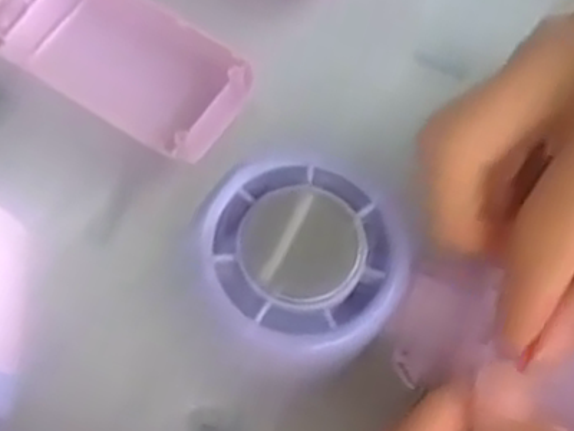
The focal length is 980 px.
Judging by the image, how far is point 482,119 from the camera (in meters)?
0.229

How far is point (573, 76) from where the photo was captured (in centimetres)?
22.1

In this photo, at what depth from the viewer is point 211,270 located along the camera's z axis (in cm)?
25.0

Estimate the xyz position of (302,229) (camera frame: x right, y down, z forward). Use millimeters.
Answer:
(5, 4, 251)

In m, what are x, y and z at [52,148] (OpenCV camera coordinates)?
(-0.073, -0.021, 0.321)

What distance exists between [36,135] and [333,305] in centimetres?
12.5

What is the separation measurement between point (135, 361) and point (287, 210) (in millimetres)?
80

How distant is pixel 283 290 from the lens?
0.810 ft

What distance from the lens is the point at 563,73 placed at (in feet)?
0.727

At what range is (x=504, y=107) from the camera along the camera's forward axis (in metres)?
0.227

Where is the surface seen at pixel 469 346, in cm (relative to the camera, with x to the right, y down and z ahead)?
(5.1, 3.6, 26.6)

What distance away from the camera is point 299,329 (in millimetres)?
245

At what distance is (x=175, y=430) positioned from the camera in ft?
0.950

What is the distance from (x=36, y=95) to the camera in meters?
0.323
